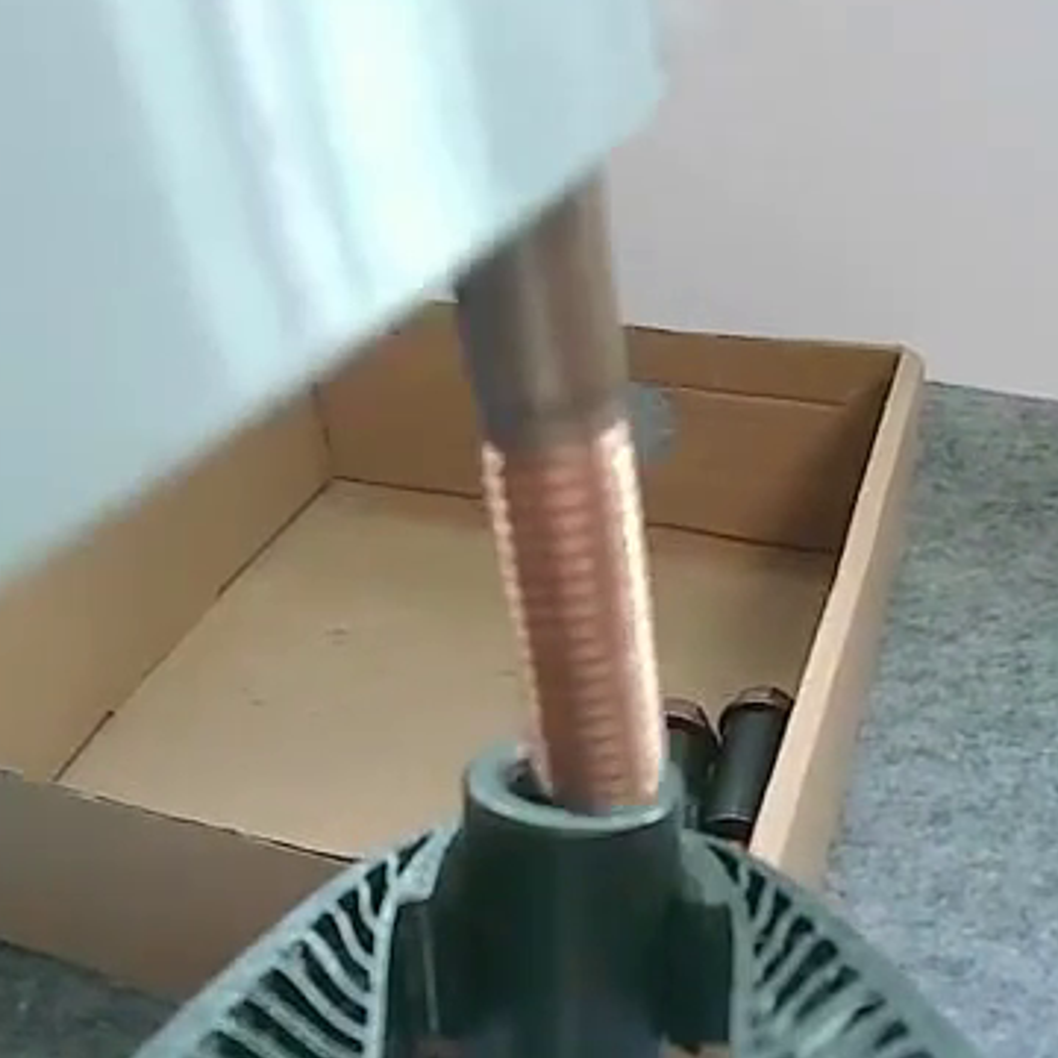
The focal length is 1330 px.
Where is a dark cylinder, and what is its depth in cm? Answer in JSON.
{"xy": [551, 903], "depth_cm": 10.0}
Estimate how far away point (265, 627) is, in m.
0.370
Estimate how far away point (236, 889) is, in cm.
23.1
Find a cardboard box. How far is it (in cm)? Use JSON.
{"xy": [245, 689], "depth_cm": 35.0}
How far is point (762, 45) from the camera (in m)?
0.405
